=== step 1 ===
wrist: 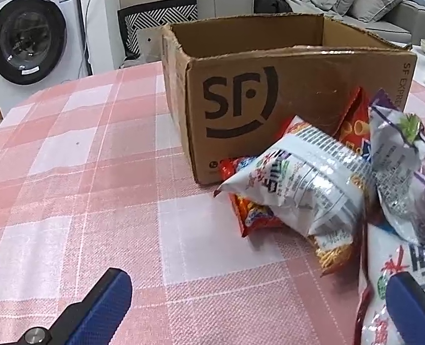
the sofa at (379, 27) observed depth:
63.3 inches
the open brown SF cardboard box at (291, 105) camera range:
9.9 inches
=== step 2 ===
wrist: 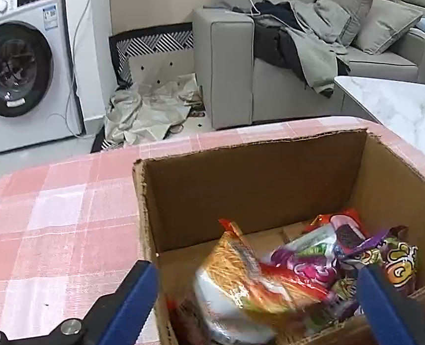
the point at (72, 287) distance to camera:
11.4 inches
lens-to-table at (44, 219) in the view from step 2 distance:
15.0 inches
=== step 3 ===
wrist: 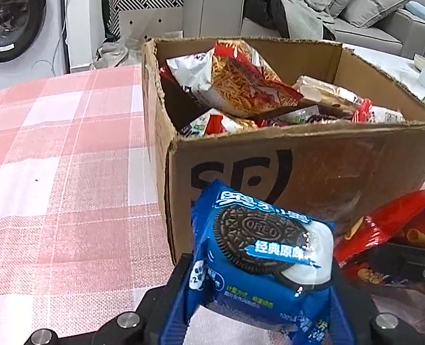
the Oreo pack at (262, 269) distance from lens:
3.8 inches
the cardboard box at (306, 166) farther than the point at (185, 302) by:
3.7 inches
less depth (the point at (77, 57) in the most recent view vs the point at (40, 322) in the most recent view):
The point at (40, 322) in the most recent view
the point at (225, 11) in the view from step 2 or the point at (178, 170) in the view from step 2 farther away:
The point at (225, 11) in the view from step 2
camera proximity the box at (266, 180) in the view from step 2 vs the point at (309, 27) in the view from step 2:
The box at (266, 180) in the view from step 2
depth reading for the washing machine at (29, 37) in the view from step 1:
63.6 inches
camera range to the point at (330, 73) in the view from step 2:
56.2 inches
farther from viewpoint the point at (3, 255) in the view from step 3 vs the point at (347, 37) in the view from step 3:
The point at (347, 37) in the view from step 3
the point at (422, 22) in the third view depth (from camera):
60.8 inches
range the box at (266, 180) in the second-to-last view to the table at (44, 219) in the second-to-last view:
12.4 inches
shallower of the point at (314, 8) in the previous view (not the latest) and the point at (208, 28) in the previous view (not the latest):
The point at (208, 28) in the previous view (not the latest)
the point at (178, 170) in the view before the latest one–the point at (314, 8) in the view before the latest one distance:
73.3 inches
